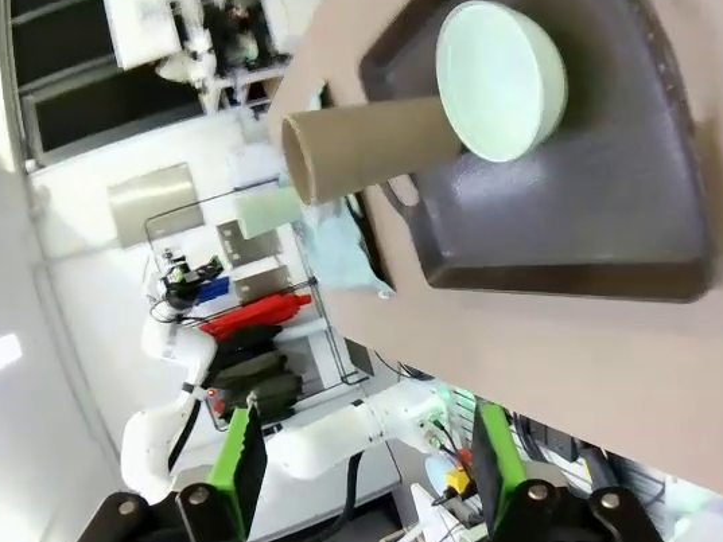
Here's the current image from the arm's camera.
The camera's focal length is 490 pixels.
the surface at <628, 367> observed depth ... 344 millimeters
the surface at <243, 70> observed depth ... 2920 millimeters
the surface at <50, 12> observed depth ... 3555 millimeters
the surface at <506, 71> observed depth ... 337 millimeters
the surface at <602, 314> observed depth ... 359 millimeters
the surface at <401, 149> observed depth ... 427 millimeters
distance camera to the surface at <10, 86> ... 3452 millimeters
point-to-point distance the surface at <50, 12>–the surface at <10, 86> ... 828 millimeters
